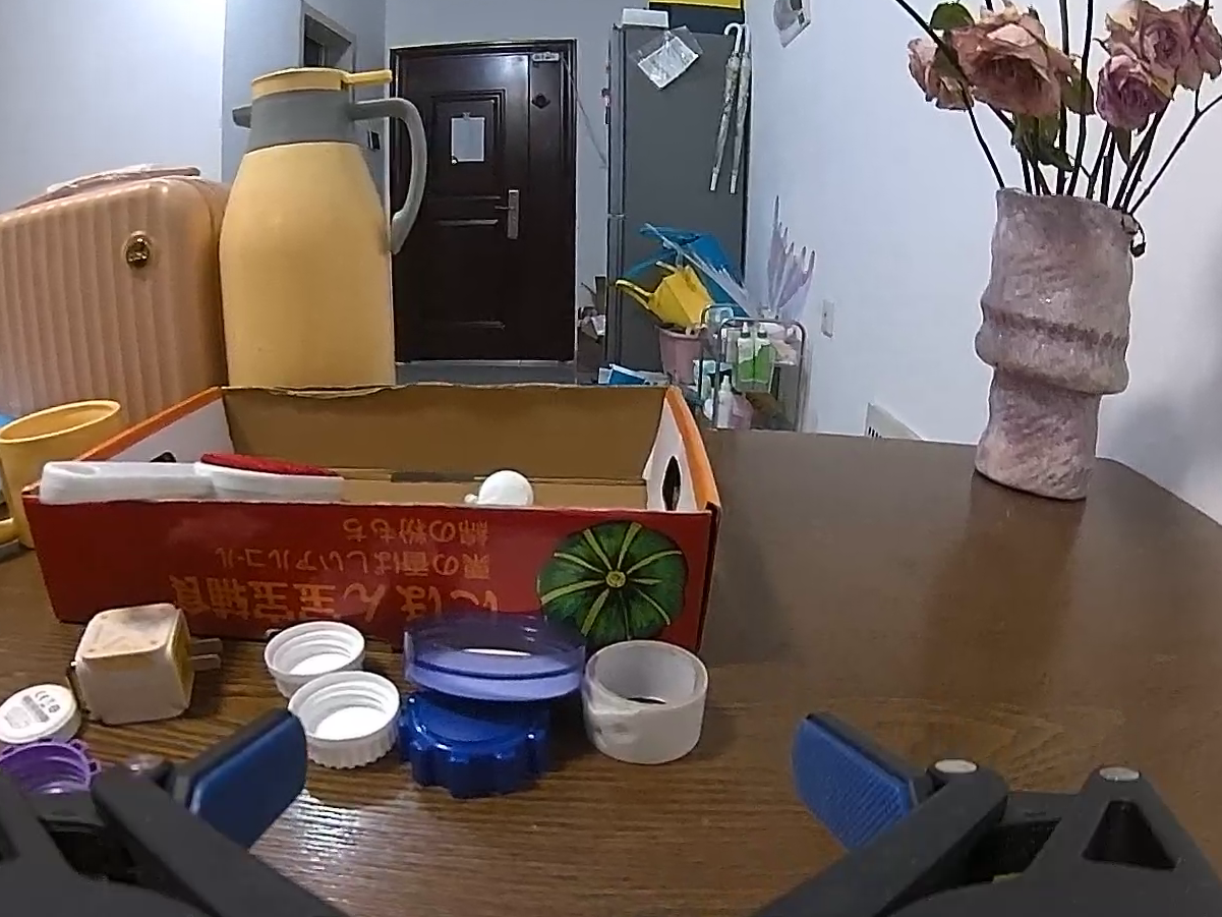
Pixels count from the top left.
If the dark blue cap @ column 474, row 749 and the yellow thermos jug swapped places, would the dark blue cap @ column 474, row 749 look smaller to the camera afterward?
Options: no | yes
yes
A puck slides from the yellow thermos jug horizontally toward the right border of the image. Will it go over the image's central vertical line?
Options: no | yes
yes
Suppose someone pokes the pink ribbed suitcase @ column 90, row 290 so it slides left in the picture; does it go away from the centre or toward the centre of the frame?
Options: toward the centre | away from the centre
away from the centre
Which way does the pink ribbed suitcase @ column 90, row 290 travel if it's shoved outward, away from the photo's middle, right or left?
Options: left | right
left
